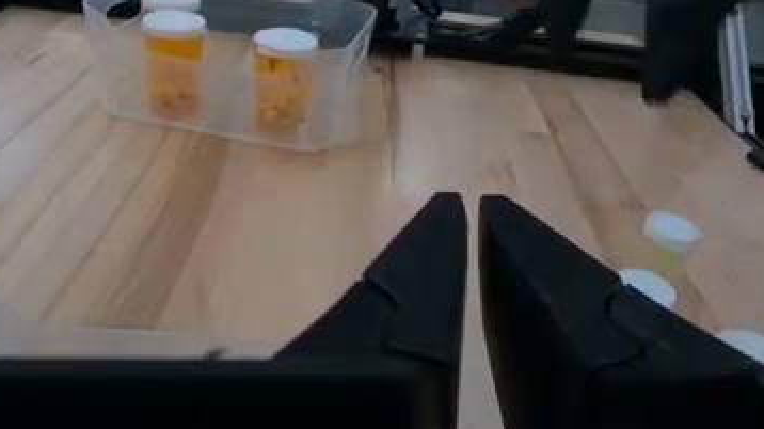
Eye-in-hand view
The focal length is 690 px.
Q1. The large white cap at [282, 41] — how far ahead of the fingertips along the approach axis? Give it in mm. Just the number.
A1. 396

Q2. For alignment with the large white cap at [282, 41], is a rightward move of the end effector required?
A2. no

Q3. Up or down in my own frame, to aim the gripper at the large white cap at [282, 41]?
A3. down

